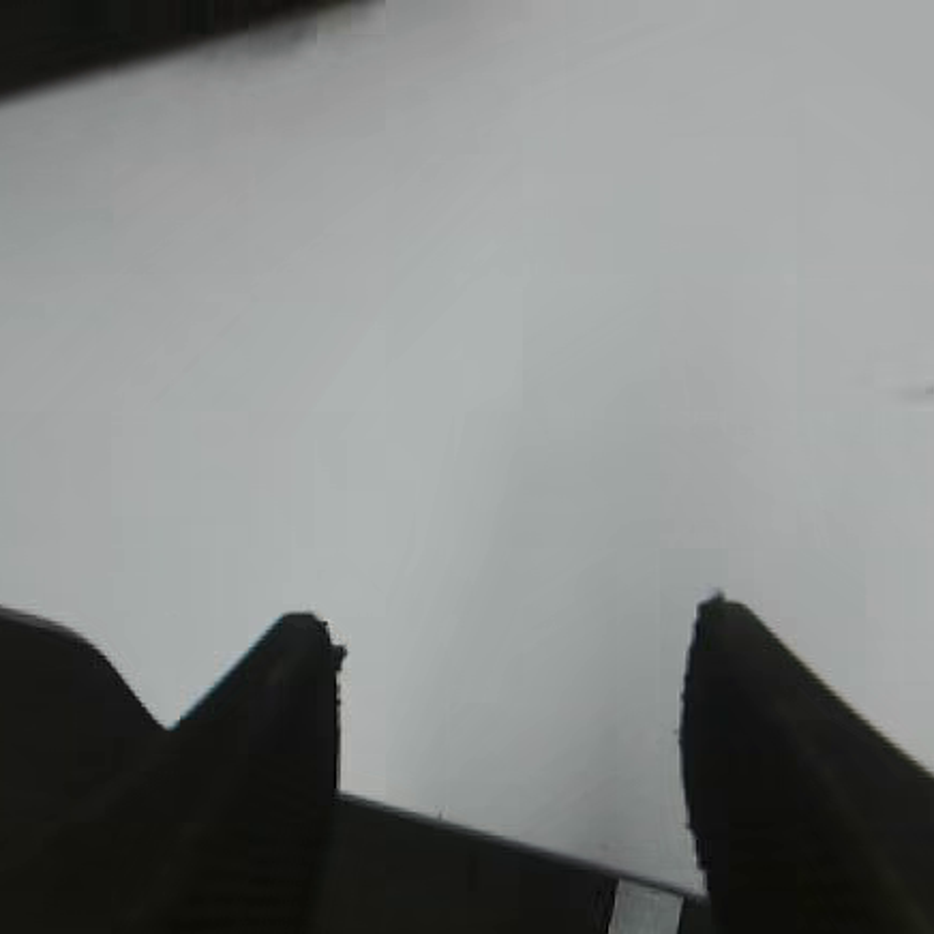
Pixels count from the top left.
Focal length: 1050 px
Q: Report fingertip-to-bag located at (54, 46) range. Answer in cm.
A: 33.6 cm.
